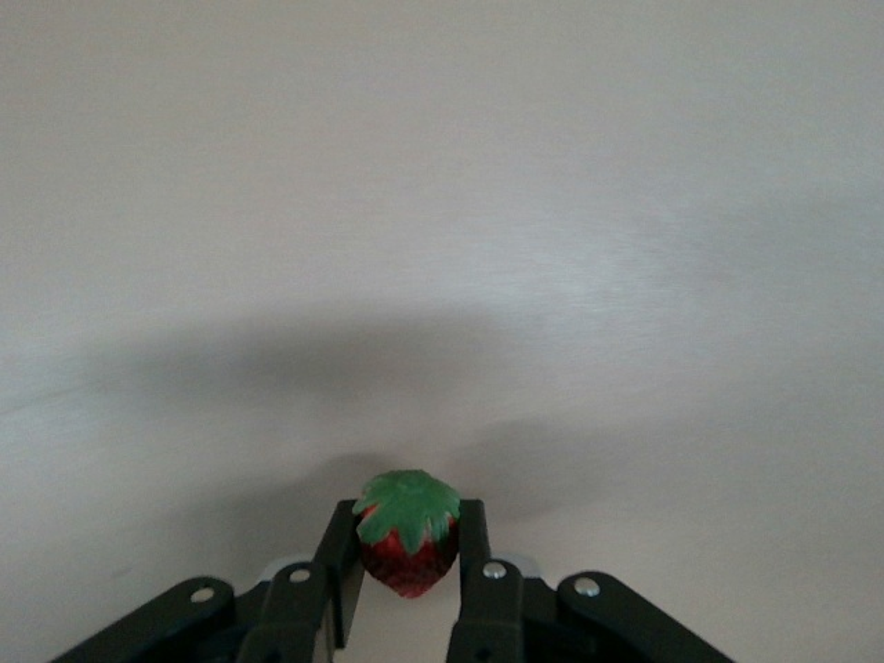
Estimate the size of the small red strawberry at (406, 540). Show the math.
Actual size ≈ 3.3 cm
Endpoints: (406, 470), (406, 597)
Apparent size = 597 - 470 = 127 px
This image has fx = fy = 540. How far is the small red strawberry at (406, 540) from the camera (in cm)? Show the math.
Distance from the camera = focal length * actual size / apparent size = 540 * 3.3 / 127 = 14.0 cm
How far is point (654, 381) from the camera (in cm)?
20.0
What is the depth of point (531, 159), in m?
0.199
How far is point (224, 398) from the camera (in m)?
0.198
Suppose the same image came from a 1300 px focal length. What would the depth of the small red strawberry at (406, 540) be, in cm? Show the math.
Distance from the camera = focal length * actual size / apparent size = 1300 * 3.3 / 127 = 33.8 cm
